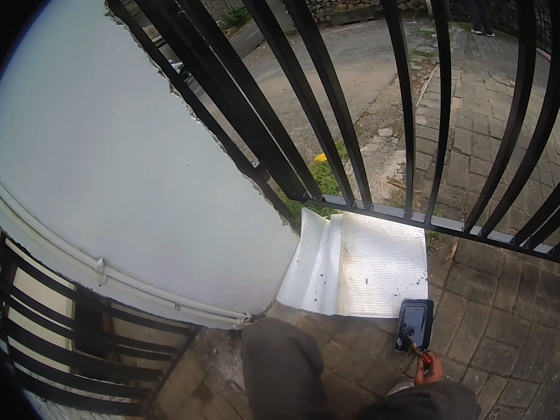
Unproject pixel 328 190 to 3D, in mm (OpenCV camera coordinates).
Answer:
(218, -91, 954)

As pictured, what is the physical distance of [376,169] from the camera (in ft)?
2.966

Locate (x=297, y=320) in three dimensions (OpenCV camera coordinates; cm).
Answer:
(6.0, 41.2, 72.9)

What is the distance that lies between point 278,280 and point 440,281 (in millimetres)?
589

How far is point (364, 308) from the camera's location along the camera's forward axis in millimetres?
606

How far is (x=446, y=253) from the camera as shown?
57.7 cm

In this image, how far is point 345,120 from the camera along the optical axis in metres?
0.406

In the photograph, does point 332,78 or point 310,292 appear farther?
point 310,292

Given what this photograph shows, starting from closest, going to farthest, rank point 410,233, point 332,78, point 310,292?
point 332,78 → point 410,233 → point 310,292

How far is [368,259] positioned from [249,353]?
0.524m

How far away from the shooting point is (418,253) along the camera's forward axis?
624mm

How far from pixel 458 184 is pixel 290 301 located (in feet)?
2.751

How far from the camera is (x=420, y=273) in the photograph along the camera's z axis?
587 mm

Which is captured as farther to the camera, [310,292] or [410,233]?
[310,292]

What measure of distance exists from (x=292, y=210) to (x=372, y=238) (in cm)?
37.9

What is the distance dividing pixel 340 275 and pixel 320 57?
644 mm

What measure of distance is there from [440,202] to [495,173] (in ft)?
1.536

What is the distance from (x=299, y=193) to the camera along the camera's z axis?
81.3 cm

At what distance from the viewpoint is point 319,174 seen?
3.492 ft

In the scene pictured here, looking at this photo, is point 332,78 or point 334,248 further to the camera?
point 334,248

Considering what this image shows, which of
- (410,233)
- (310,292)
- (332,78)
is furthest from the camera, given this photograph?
(310,292)

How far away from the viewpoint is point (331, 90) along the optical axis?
1.095 ft

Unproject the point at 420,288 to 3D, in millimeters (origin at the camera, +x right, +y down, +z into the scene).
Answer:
(458, 262, 566)
